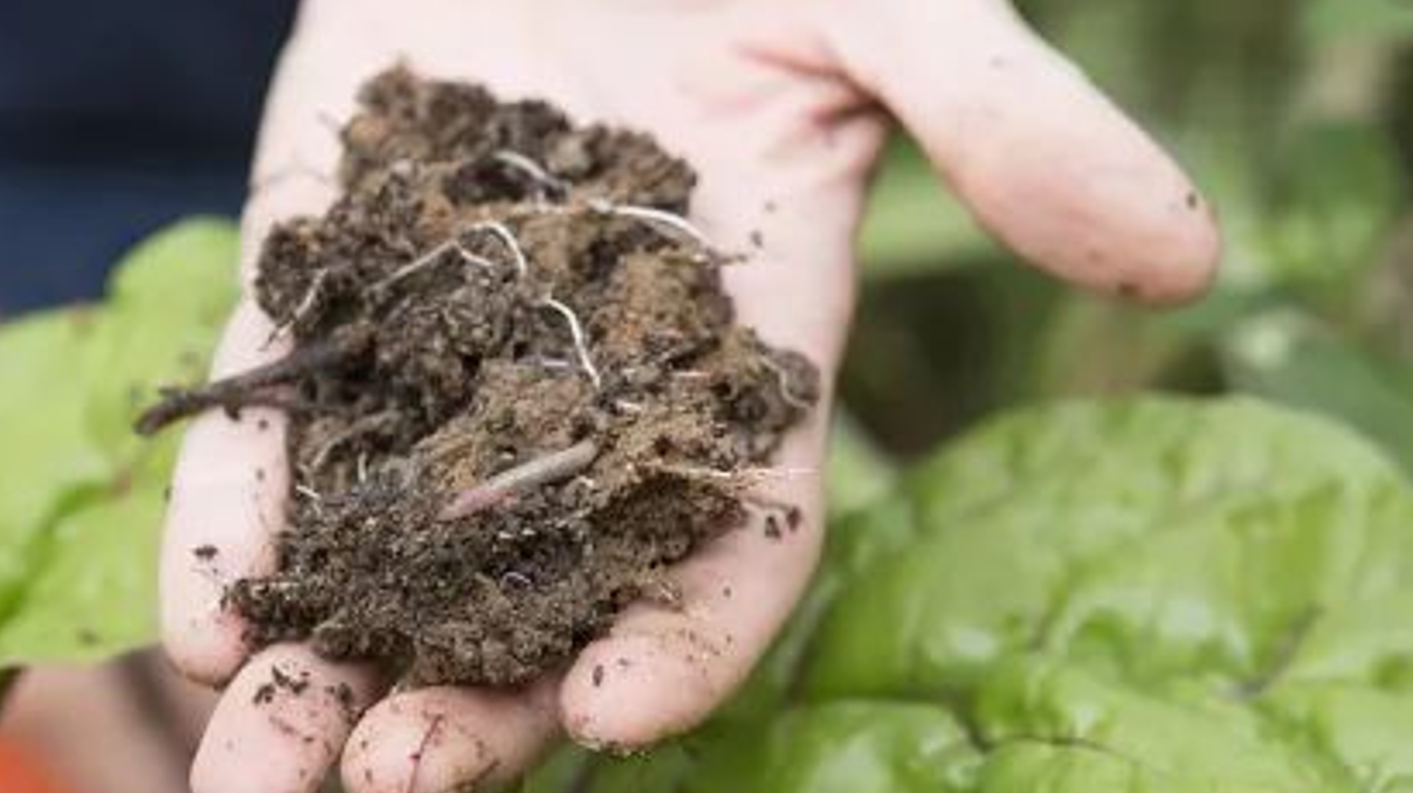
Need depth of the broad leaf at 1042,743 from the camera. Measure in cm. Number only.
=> 58
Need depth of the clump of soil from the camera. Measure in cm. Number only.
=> 58
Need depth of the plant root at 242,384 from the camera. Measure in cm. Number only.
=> 60
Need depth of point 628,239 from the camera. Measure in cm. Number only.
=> 60
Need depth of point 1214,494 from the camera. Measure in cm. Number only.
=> 62
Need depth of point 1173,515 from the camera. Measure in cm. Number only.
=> 62
